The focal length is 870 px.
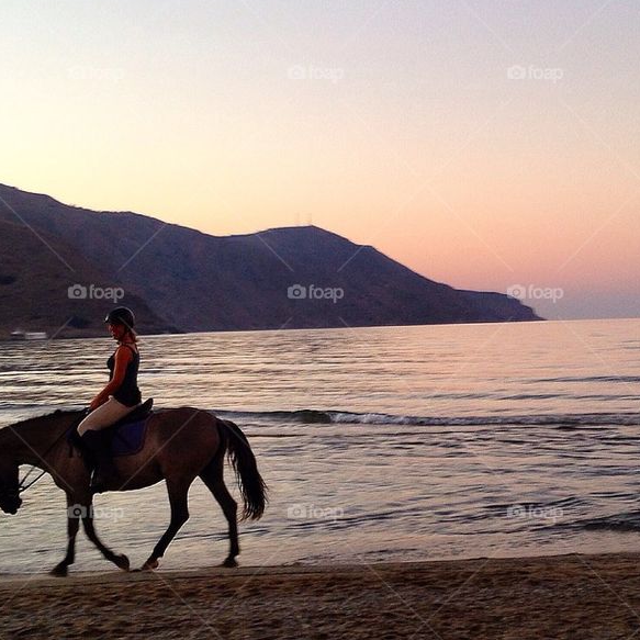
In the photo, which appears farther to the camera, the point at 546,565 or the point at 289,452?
the point at 289,452

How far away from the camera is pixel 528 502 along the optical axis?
1555 cm

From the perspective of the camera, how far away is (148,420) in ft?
35.0

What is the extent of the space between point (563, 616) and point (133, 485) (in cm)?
512

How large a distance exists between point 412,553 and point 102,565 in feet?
13.2

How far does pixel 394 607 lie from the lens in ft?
27.6

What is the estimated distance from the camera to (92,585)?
31.7ft

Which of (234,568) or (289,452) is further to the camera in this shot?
(289,452)

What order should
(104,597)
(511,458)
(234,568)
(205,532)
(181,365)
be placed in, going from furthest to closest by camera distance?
(181,365), (511,458), (205,532), (234,568), (104,597)

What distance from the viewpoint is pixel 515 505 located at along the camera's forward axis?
15267mm

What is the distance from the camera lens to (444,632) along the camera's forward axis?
24.9 feet

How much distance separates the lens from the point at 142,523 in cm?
1403

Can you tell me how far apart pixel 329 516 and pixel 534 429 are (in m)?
14.9

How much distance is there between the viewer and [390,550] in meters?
12.0

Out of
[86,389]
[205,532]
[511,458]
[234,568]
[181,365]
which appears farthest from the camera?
[181,365]

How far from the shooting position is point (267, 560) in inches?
449

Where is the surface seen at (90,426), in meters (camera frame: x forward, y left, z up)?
(10.35, 2.74, -1.27)

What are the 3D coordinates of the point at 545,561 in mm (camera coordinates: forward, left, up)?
(10667, -2695, -2896)

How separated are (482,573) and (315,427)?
19748mm

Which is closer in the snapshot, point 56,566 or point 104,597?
point 104,597

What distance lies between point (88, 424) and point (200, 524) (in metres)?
4.06

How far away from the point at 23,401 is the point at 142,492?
23851mm

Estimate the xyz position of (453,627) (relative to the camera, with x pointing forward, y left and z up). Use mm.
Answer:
(7735, -1160, -2671)
